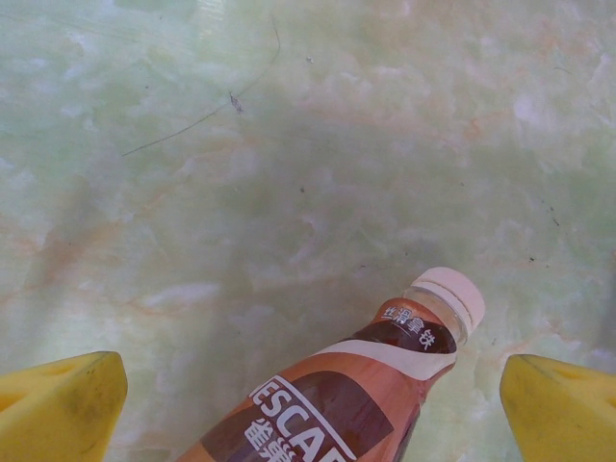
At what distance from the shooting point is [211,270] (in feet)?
0.527

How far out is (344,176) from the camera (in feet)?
0.606

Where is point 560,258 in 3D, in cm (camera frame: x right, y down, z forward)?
(14.7, 1.6, 21.8)

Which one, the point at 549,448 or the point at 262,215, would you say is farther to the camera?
the point at 262,215

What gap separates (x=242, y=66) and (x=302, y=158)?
51 mm

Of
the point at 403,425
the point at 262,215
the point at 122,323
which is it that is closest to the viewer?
the point at 403,425

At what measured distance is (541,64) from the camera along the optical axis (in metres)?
0.234

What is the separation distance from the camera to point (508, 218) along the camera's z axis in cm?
21.0

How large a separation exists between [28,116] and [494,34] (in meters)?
0.248

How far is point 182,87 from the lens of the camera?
0.168 metres

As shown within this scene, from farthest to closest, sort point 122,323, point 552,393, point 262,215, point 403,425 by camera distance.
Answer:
point 262,215 → point 122,323 → point 403,425 → point 552,393

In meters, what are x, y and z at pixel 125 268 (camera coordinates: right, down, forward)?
(-0.073, 0.015, 0.151)

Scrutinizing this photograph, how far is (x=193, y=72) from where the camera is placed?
0.170m

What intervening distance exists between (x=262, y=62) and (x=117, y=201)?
0.093m

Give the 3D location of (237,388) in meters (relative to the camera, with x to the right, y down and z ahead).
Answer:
(-0.030, 0.066, 0.157)

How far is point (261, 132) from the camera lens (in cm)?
17.6

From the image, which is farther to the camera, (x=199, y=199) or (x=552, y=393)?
(x=199, y=199)

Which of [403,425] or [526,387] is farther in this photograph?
[403,425]

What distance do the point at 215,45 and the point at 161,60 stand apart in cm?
2.6

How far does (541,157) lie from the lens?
0.224 meters

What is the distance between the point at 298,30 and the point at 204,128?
0.072m

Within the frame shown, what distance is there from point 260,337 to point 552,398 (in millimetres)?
113

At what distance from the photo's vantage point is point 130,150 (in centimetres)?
15.8
